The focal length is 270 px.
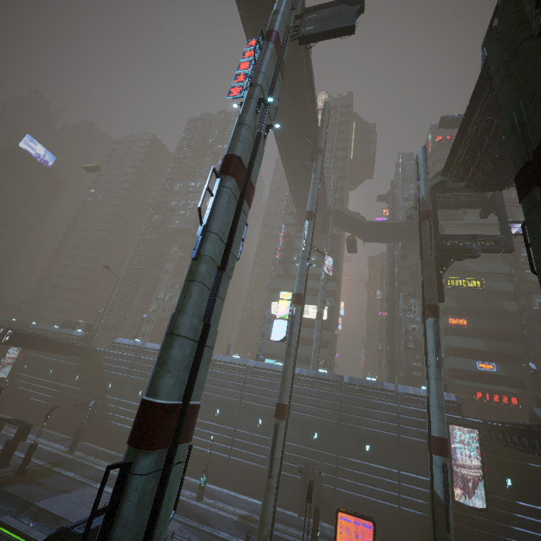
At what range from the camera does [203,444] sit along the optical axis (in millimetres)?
32750

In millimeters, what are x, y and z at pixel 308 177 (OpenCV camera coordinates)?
(5865, -14244, 41250)

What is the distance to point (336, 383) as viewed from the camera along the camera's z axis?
1270 inches

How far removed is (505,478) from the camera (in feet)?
81.9

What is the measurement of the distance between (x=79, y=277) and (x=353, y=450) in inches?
2970

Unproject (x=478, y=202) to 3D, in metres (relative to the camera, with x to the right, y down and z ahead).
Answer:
(20.61, -6.76, 26.86)

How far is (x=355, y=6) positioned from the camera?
15805 millimetres

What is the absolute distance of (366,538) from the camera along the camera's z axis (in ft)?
83.0

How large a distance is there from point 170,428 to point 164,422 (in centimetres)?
40

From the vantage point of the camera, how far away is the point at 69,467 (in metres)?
27.9

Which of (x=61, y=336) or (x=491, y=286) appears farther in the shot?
(x=61, y=336)

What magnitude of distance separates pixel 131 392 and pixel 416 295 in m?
46.1

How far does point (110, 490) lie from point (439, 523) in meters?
26.7

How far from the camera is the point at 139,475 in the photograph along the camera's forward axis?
21.7 ft

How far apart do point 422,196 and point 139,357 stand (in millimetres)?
41739

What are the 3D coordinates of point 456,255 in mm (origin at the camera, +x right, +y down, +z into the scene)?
(15935, -1265, 23125)

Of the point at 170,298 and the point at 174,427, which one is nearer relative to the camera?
the point at 174,427

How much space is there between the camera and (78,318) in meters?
70.1

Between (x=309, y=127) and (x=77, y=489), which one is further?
(x=309, y=127)

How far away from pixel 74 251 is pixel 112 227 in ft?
39.3

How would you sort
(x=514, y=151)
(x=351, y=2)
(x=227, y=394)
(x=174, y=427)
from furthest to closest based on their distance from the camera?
(x=227, y=394) → (x=351, y=2) → (x=514, y=151) → (x=174, y=427)

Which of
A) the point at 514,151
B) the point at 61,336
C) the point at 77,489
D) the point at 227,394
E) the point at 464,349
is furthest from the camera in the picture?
the point at 61,336

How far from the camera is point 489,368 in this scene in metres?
36.4
